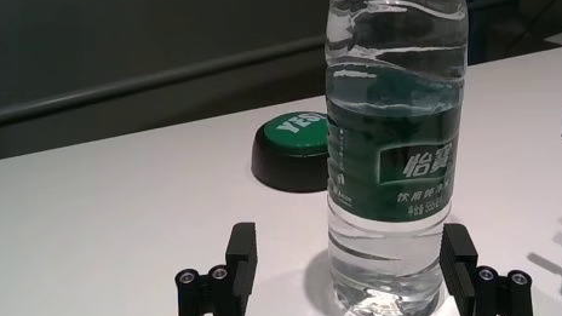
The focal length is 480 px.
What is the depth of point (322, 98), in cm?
53.5
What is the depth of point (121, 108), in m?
0.928
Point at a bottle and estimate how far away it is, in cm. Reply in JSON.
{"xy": [396, 33], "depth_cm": 19.1}
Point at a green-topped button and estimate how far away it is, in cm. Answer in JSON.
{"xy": [292, 142], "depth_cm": 36.6}
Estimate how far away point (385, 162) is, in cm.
21.1
